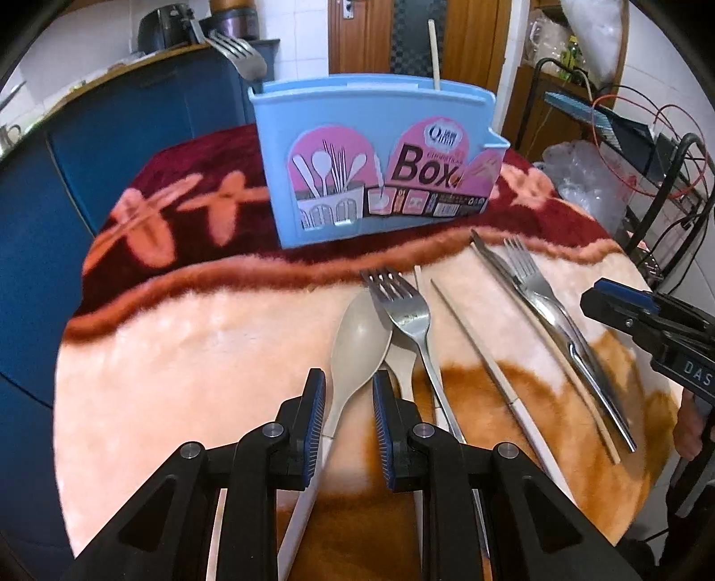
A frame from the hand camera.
> the surface at <342, 322> further from lens than the surface at <354, 71>
[A] No [B] Yes
A
> If I drew a straight line from the surface at <406, 207> to the surface at <471, 128>, how long would it be?
[A] 76 millimeters [B] 155 millimeters [C] 37 millimeters
A
> In this picture, how far from the camera is the surface at <377, 388>?
[A] 25 millimeters [B] 51 millimeters [C] 12 millimeters [D] 105 millimeters
D
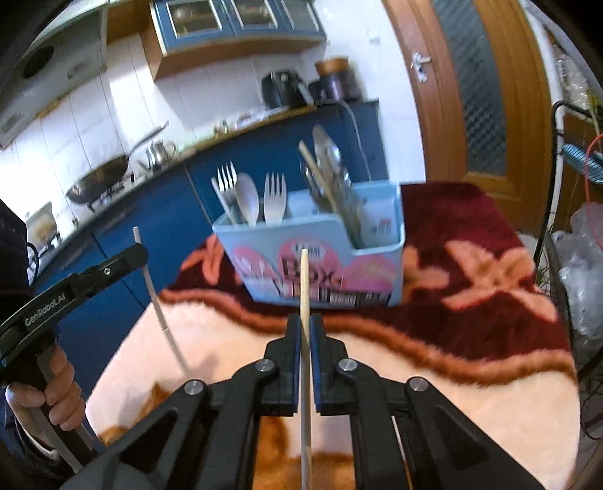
> the surface at <335, 134> further from lens than the surface at <293, 284>
[A] Yes [B] No
A
> If I drew a straight line from the surface at <121, 173> to the surface at <411, 291>, how long would it be?
[A] 1560 millimeters [B] 2402 millimeters [C] 1013 millimeters
C
> In this picture, how far from the camera is the surface at <286, 406>?
[A] 64 millimeters [B] 107 millimeters
A
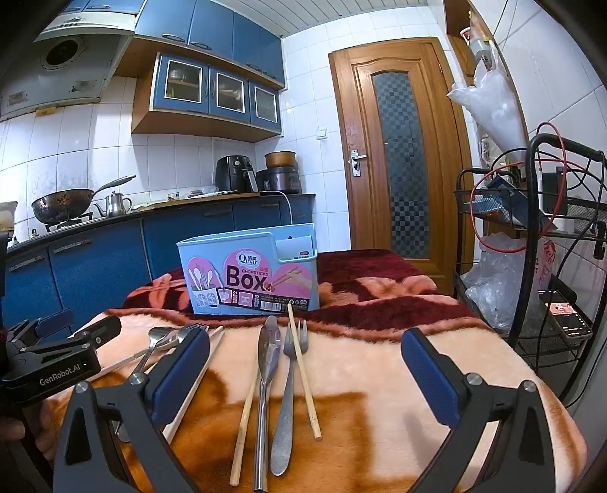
> the surface at <471, 333> further from lens than the surface at <367, 235>
[A] No [B] Yes
A
> If I drew a straight line from the surface at <471, 333> to the surface at <205, 134>, how long would it be?
[A] 1730 millimeters [B] 3733 millimeters
A
> In this picture, how far from the camera is the surface at <450, 171>?
[A] 268 millimeters [B] 1146 millimeters [C] 130 millimeters [D] 554 millimeters
B
